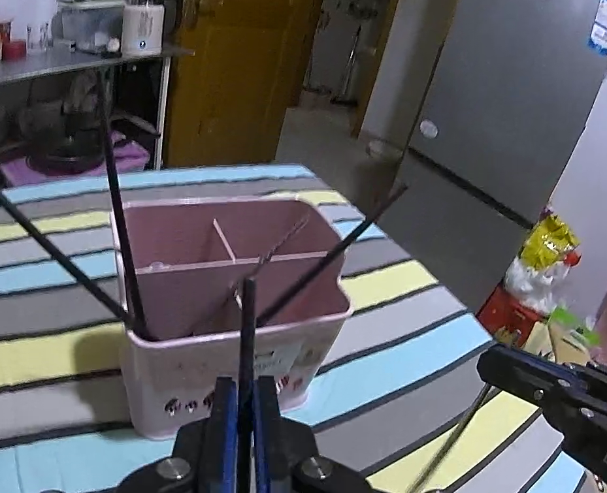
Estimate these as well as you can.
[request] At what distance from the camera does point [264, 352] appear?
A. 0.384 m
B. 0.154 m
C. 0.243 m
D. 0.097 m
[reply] C. 0.243 m
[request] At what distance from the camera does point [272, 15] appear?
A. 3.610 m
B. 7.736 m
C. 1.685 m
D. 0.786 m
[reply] C. 1.685 m
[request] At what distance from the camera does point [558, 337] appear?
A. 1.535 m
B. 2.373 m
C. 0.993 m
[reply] C. 0.993 m
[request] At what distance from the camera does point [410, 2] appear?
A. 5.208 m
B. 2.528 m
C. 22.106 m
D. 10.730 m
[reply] B. 2.528 m
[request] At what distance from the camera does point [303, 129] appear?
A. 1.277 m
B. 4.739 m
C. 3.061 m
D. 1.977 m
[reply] C. 3.061 m
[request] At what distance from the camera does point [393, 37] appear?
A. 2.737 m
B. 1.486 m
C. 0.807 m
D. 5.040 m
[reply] A. 2.737 m
